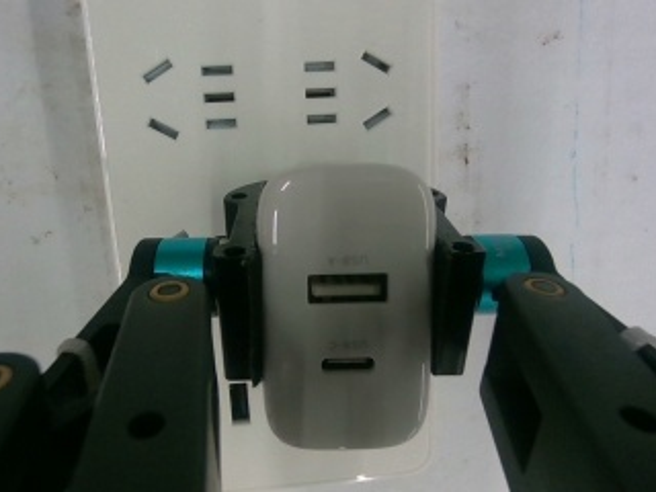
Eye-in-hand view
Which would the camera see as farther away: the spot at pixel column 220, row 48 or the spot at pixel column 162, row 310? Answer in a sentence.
Of the spot at pixel column 220, row 48 and the spot at pixel column 162, row 310, the one farther from the camera is the spot at pixel column 220, row 48.
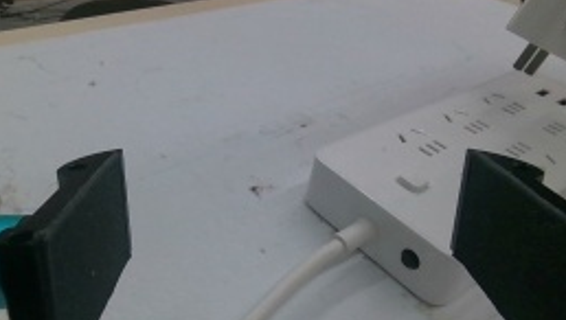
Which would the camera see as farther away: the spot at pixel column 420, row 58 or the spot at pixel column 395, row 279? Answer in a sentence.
Of the spot at pixel column 420, row 58 and the spot at pixel column 395, row 279, the one farther from the camera is the spot at pixel column 420, row 58.
